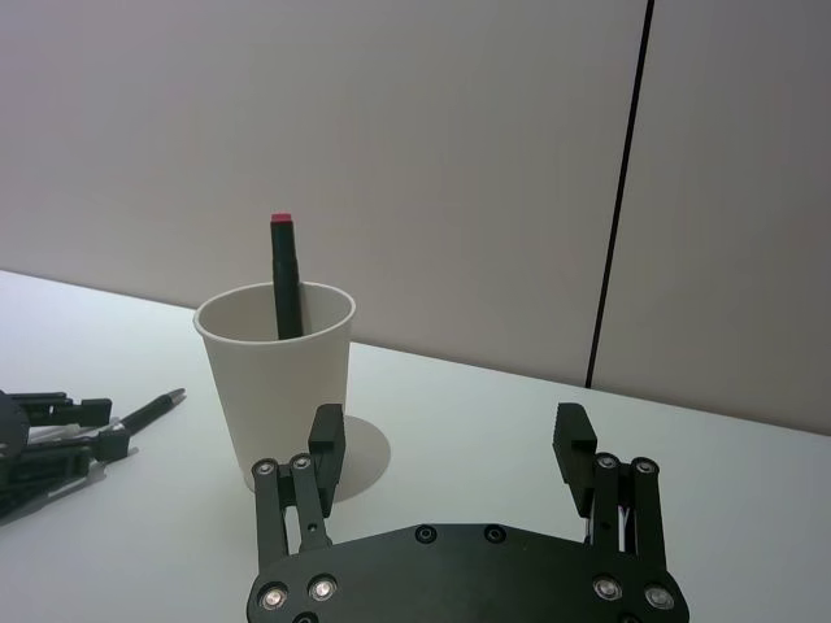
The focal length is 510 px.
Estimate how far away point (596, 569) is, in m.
0.106
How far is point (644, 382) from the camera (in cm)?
41.7
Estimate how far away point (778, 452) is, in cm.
35.7
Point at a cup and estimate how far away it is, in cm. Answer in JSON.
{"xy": [273, 382], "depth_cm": 26.0}
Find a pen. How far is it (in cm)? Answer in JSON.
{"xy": [283, 256], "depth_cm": 31.1}
